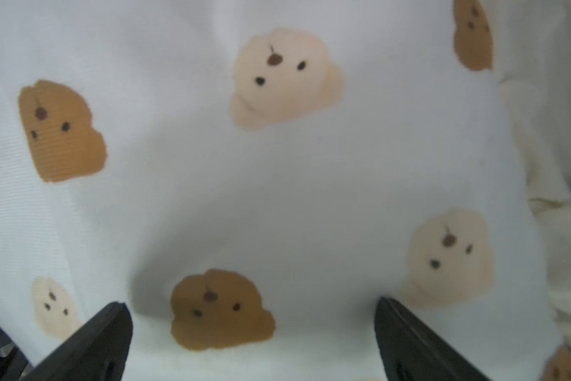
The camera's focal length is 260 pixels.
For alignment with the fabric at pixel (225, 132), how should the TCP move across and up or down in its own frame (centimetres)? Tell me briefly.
It's 1.0cm to the left and 5.7cm up.

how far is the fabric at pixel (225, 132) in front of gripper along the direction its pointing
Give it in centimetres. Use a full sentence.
The forward offset of the fabric at pixel (225, 132) from the gripper's fingertips along the tool axis is 2.2cm.

